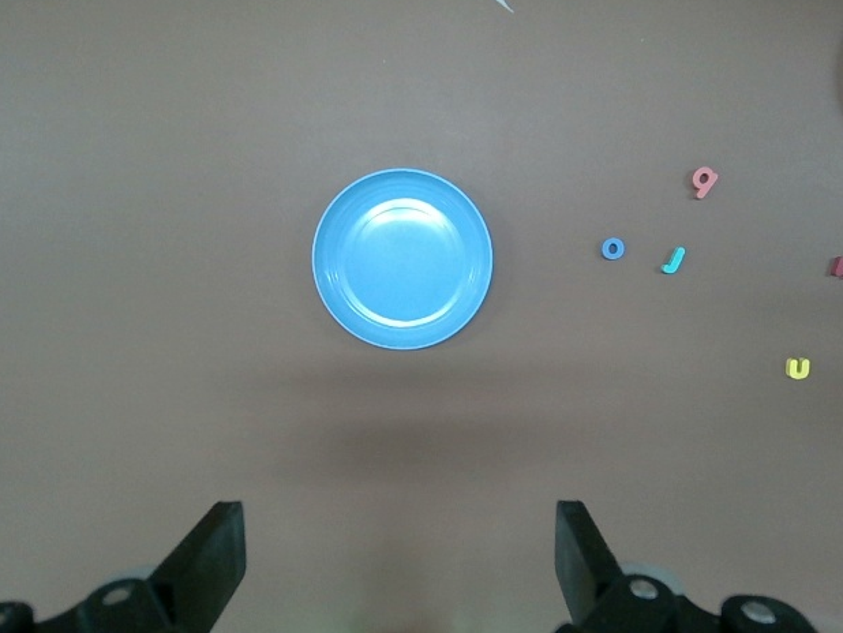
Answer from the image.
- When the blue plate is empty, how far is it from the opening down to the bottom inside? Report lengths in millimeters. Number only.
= 17
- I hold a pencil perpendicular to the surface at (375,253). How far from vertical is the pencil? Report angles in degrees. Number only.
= 2
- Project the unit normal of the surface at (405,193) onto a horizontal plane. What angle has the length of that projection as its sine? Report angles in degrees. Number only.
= 20
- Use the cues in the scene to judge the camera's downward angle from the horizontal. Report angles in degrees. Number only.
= 82
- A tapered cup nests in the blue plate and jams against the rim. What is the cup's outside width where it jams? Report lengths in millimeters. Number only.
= 184
